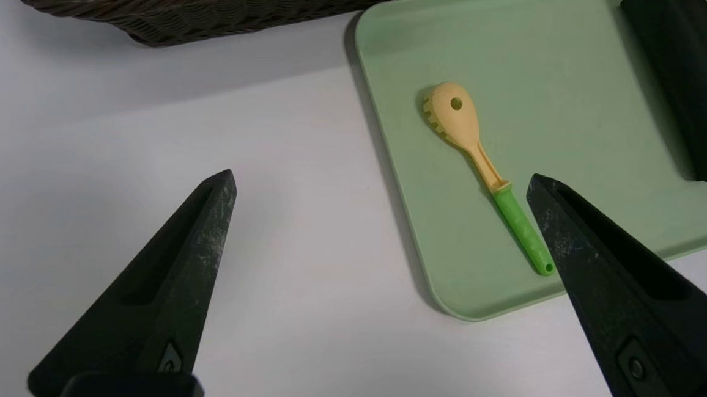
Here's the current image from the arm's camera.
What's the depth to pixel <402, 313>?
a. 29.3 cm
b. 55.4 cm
a
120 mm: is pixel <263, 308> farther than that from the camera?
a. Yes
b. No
a
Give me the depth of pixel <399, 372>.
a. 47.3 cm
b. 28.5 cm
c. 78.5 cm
b
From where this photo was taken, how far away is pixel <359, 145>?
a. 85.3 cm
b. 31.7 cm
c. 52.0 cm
b
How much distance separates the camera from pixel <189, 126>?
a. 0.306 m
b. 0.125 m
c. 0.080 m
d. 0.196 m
a
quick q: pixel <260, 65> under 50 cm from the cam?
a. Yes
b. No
a
